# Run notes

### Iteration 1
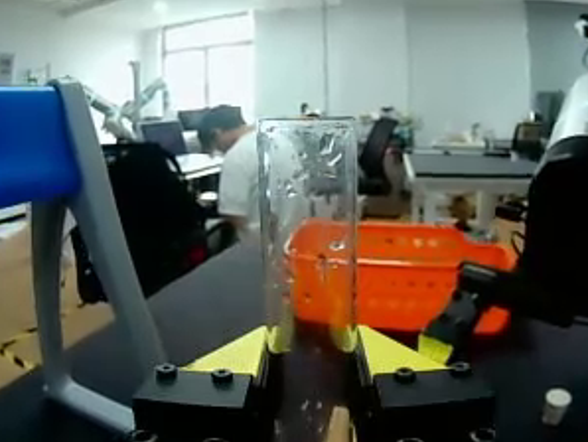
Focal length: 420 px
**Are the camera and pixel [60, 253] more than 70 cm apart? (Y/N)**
N

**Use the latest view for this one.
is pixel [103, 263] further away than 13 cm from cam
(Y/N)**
Y

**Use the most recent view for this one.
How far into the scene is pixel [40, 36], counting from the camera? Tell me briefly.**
Estimated at 397.4 cm.


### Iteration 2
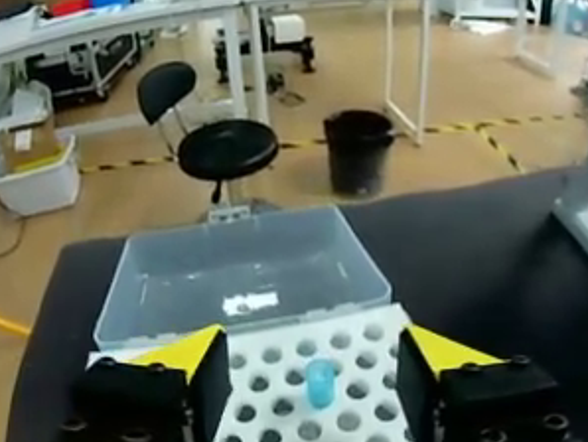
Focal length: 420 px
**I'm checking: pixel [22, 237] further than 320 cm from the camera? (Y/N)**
N

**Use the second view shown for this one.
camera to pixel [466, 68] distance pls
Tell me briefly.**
Approximately 275.8 cm.


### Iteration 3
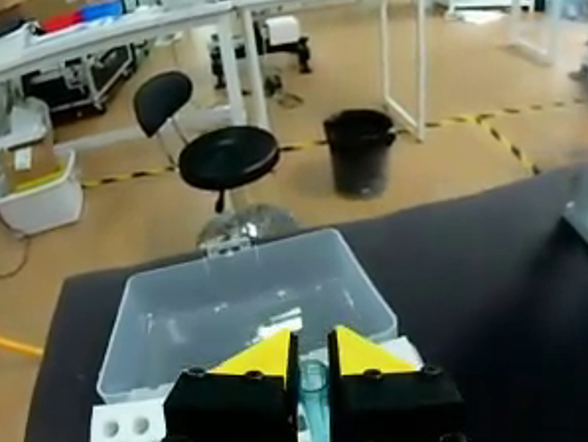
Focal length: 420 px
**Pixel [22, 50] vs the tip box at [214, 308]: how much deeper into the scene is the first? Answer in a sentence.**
Pixel [22, 50] sits 105.5 cm further back.

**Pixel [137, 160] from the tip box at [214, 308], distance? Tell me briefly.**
Around 200.9 cm.

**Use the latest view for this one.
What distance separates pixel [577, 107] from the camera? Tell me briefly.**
About 199.4 cm from the camera.

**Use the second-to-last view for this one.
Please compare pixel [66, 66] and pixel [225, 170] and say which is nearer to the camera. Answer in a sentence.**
That's pixel [225, 170].


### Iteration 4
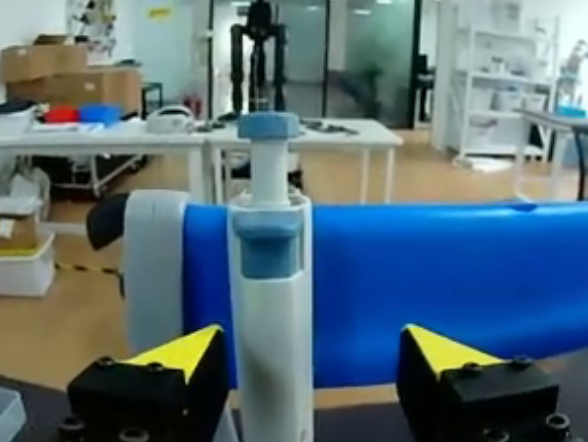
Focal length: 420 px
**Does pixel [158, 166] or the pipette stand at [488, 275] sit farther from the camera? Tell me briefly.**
Looks like pixel [158, 166].

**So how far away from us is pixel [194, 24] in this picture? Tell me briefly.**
514.5 cm.

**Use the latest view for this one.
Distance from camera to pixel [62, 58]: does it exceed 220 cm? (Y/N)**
Y

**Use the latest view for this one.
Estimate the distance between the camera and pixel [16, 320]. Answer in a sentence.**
It's 155.2 cm away.

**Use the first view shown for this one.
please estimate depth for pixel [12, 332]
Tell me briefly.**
178.2 cm from the camera.

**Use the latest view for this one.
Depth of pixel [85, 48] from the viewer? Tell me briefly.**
Maybe 319.7 cm.

